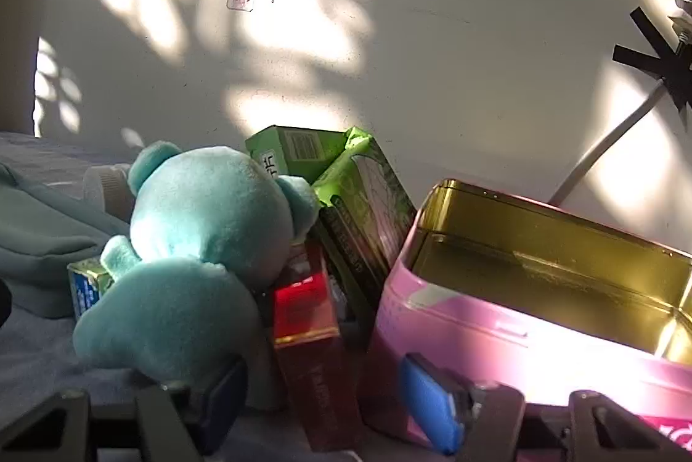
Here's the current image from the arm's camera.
In reality, the red box is 2.2 cm wide.
The plush toy has a depth from the camera of 16.5 cm.
In camera coordinates, the pink tin has a depth of 15.1 cm.
The pink tin at pixel x=565, y=377 lies at a distance from the plush toy at pixel x=196, y=253 of about 14.6 cm.
The overall length of the red box works out to 8.0 cm.
